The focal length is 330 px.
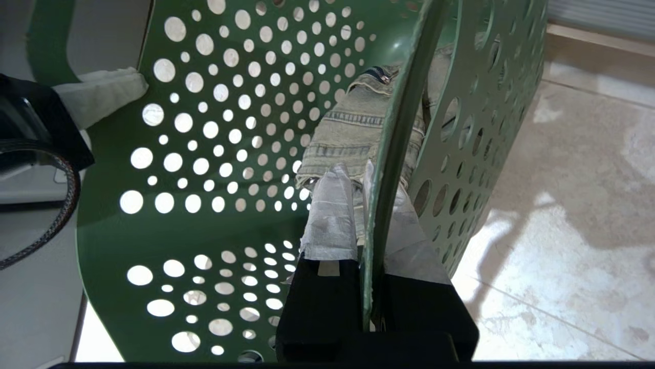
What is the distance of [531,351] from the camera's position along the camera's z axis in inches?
20.70

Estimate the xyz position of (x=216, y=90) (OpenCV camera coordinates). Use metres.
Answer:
(-0.102, -0.084, 0.295)

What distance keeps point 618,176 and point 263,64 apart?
53.3 cm

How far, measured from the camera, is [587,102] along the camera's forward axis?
19.45 inches

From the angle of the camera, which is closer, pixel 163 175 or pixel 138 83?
pixel 138 83

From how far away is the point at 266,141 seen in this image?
36.5 cm

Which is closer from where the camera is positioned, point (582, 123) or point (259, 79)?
point (259, 79)

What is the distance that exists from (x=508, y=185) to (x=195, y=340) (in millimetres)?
514

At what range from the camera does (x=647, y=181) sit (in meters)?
0.466

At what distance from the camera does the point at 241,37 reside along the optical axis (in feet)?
0.965

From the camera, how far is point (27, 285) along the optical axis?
1052 millimetres

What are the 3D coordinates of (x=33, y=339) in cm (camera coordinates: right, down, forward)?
(-103.1, 54.4, 112.1)

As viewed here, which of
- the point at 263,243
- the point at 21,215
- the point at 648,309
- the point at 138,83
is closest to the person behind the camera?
the point at 138,83

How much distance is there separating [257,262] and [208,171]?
0.346 ft

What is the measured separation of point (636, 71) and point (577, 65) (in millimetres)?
71

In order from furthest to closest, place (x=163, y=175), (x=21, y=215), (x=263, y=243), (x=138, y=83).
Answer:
(x=21, y=215) > (x=263, y=243) > (x=163, y=175) > (x=138, y=83)

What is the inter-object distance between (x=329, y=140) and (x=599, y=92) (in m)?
0.436

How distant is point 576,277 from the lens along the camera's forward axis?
50.1cm

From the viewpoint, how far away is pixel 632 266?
1.552ft

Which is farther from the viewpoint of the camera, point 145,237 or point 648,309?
point 648,309

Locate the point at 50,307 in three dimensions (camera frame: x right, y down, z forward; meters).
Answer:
(-0.987, 0.441, 1.139)

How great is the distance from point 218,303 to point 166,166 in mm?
127

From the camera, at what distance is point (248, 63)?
31.2cm
